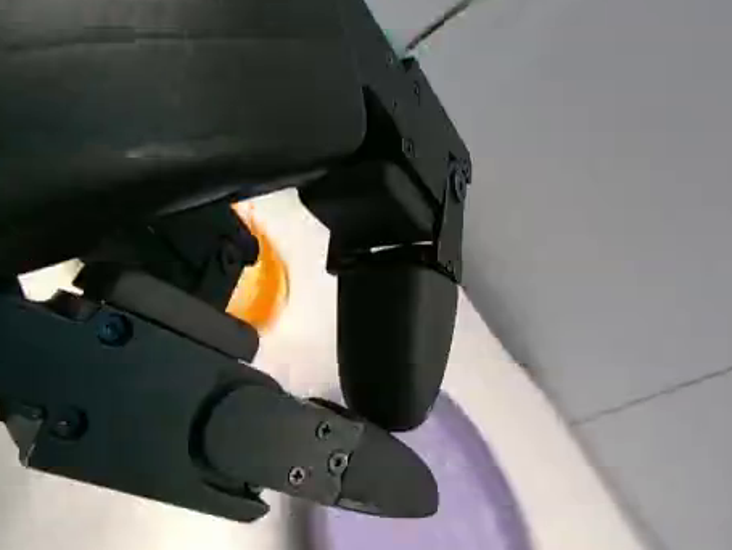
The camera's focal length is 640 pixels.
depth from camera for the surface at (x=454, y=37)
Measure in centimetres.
50.7
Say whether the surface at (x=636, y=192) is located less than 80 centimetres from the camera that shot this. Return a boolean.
True
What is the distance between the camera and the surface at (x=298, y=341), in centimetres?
33.1
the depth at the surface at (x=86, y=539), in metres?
0.199
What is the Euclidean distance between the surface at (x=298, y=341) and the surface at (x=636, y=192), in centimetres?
31.4
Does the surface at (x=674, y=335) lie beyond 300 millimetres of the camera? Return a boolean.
True
